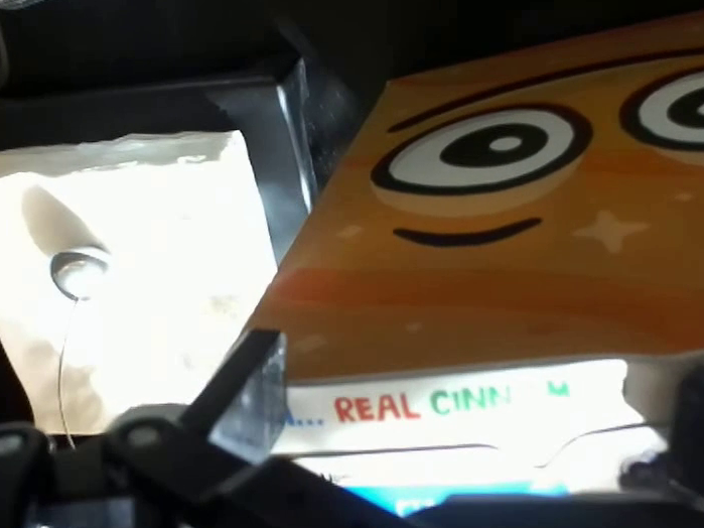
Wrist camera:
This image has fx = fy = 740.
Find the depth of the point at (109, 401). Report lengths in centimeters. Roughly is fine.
Looks like 44 cm.
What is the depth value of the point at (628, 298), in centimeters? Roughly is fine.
Approximately 15 cm.
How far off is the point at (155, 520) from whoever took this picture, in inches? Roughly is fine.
About 4 in.
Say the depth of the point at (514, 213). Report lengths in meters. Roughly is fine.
The depth is 0.20 m.
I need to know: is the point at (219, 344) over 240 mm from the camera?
Yep.
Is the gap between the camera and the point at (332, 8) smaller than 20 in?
Yep.
